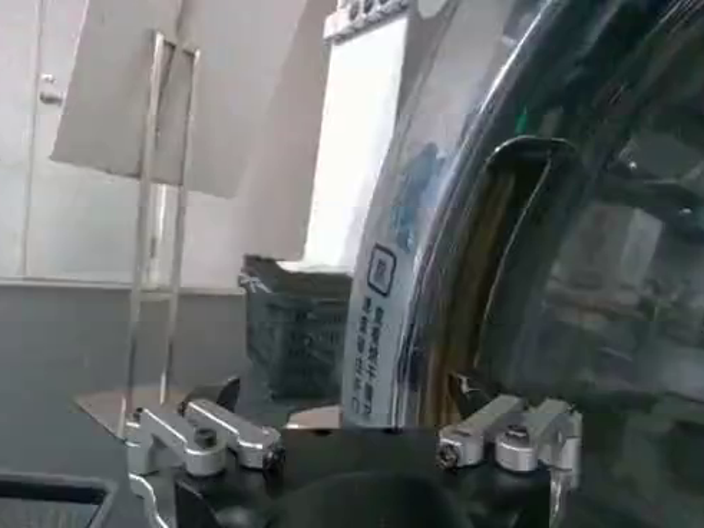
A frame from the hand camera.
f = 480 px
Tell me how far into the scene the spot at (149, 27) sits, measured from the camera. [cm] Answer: 74.4 cm.
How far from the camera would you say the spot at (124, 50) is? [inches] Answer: 29.1 in.
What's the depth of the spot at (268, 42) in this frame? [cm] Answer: 83.7 cm.
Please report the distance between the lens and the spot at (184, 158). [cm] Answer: 83.2 cm.
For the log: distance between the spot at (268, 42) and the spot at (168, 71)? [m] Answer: 0.183 m.
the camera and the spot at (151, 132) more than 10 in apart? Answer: Yes.
